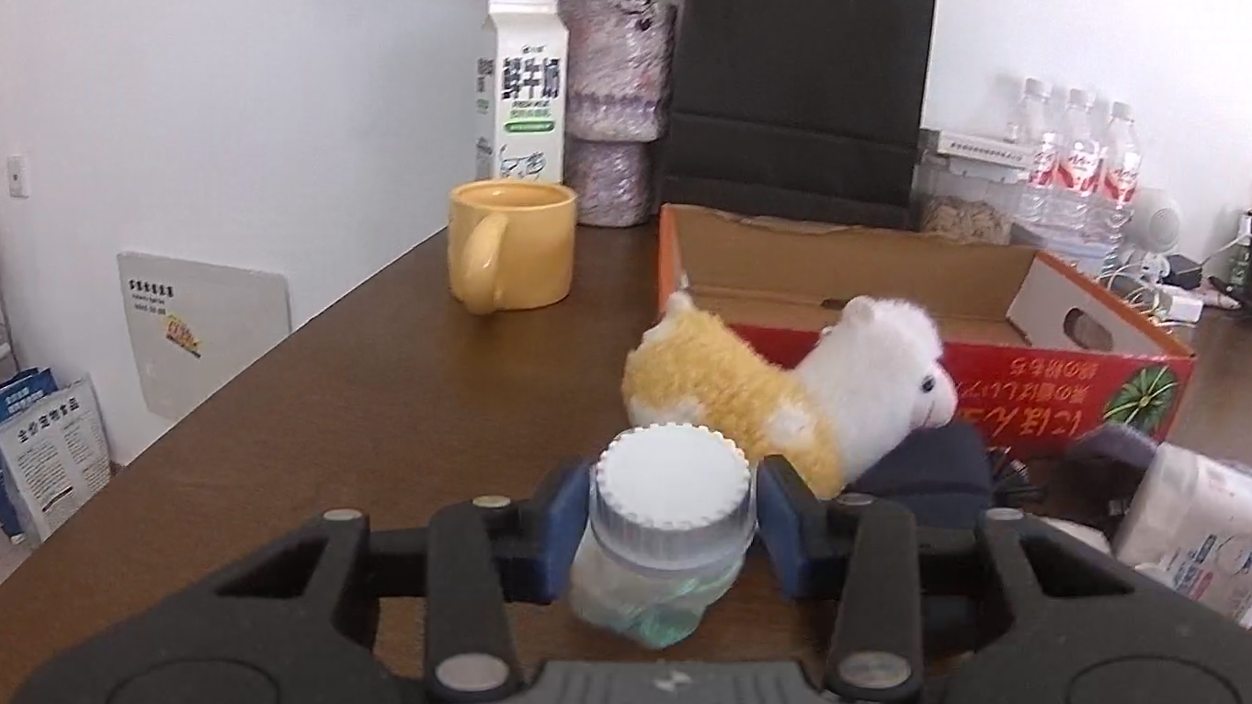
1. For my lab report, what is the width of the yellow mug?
Around 9.5 centimeters
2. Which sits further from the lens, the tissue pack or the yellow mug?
The yellow mug
